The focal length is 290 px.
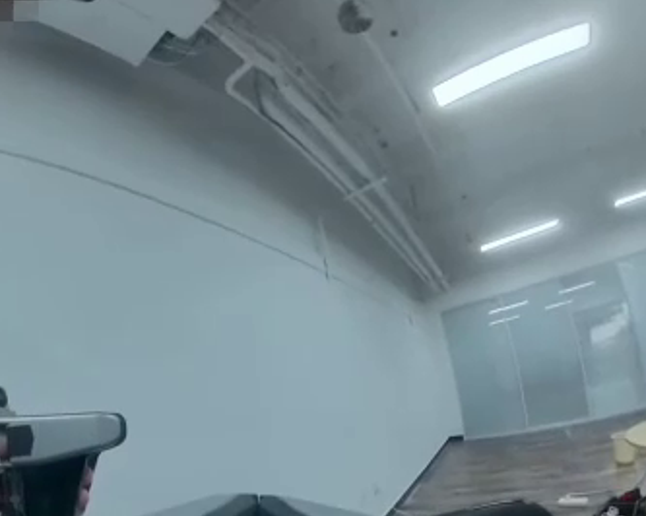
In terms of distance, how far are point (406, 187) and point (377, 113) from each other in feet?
4.166

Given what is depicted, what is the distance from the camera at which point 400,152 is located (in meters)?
3.533

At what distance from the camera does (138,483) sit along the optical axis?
62.9cm

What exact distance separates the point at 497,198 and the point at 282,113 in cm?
401.9

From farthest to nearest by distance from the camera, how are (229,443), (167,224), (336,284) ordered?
(336,284) > (167,224) > (229,443)

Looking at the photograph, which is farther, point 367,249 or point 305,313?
point 367,249

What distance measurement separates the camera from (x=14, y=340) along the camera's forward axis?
551 millimetres

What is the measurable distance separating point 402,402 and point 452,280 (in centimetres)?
303.8

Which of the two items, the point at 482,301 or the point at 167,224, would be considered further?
the point at 482,301

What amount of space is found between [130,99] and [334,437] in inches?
92.39

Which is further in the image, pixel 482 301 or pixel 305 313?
pixel 482 301

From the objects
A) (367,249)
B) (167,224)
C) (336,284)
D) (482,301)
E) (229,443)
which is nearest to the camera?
(229,443)

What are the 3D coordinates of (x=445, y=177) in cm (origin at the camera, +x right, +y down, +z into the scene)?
(160.1, -109.3, 397.7)

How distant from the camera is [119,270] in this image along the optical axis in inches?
37.89

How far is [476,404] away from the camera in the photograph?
4.305m

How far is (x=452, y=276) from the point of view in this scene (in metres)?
5.237

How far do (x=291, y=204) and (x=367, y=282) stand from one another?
120.7cm

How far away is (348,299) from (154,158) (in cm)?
179.2

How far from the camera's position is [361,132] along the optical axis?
315.4 centimetres

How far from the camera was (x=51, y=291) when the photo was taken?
2.363ft

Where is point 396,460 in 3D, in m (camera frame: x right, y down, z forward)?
(0.758, 1.768, 2.249)

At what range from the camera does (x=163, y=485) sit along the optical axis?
2.269 ft

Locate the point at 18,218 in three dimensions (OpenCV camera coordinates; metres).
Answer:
(-1.034, -0.229, 0.724)
